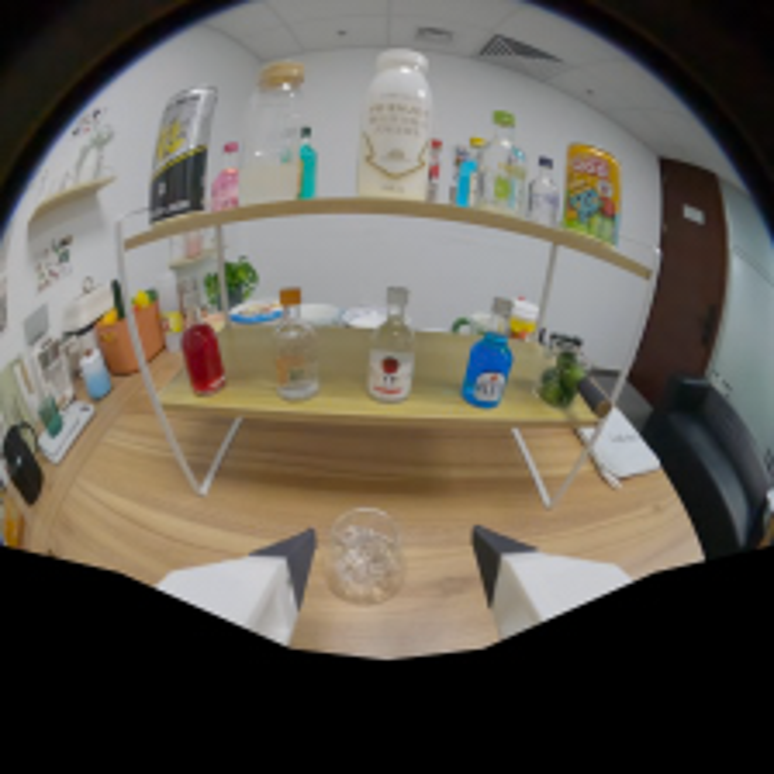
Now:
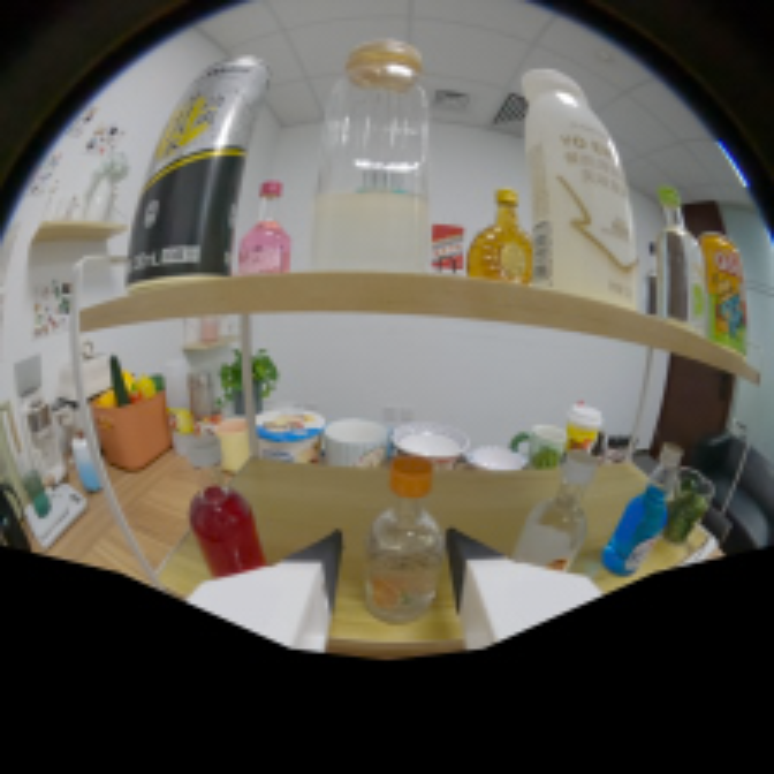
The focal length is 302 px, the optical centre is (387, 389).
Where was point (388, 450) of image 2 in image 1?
[339, 325]
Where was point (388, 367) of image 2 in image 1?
[365, 266]
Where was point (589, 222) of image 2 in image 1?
[374, 156]
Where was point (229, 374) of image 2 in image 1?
[213, 282]
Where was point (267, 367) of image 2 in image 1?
[248, 272]
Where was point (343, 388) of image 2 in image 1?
[322, 287]
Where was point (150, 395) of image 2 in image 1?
[146, 305]
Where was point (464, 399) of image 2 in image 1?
[439, 297]
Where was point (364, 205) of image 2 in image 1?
[256, 174]
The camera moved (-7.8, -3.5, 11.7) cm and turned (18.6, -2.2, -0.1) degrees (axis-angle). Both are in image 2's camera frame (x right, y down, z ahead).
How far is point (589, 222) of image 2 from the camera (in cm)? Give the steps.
In image 1: (374, 156)
Lens distortion: too large to triangulate
Depth ~ 8.1 cm
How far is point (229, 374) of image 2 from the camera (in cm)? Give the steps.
In image 1: (213, 282)
Lens distortion: too large to triangulate
Depth ~ 121.2 cm
